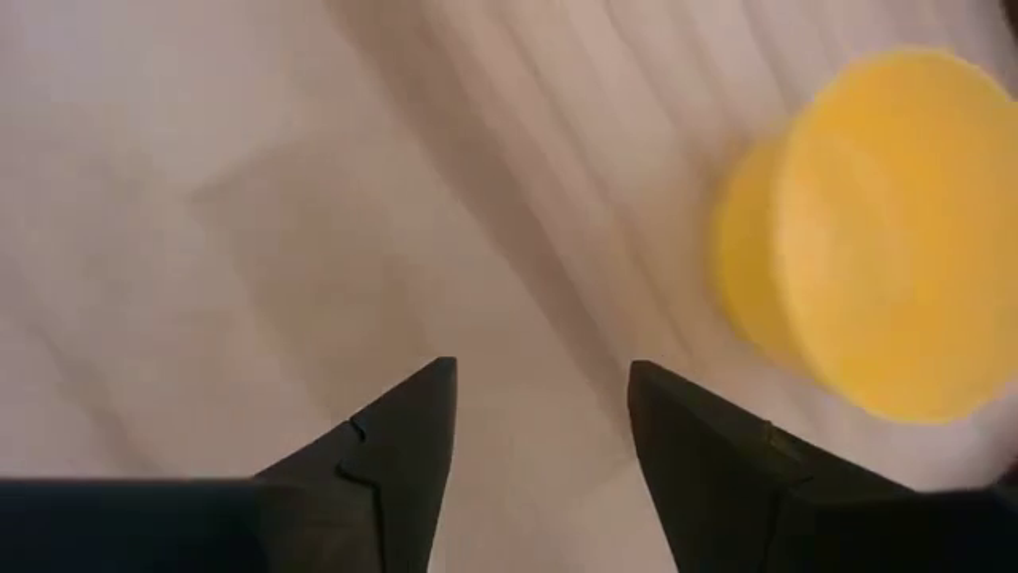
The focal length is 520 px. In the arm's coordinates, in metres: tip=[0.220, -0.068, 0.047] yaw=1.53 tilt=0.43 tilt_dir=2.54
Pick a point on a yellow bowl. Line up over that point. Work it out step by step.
Yellow bowl: pixel (889, 253)
Where the gripper would land: (488, 345)
Gap right in the picture ≈ 0.175 m
Gap up in the picture ≈ 0.036 m
Picture right, in the arm's axes = (cos(yaw), sin(yaw)) = (cos(1.53), sin(1.53)) = (0.041, 0.999)
Picture up, in the arm's axes = (-sin(yaw), cos(yaw)) = (-0.999, 0.041)
Move = gap right × picture right + gap up × picture up = 0.175 × (0.041, 0.999) + 0.036 × (-0.999, 0.041) = (-0.029, 0.176) m
Target = tip + move = (0.220, -0.068) + (-0.029, 0.176) = (0.191, 0.108) m
Distance to move = √((-0.029)² + 0.176²) = 0.178 m
Lined up before the move (within 0.02 m)? 0.178 ≥ 0.02, so no
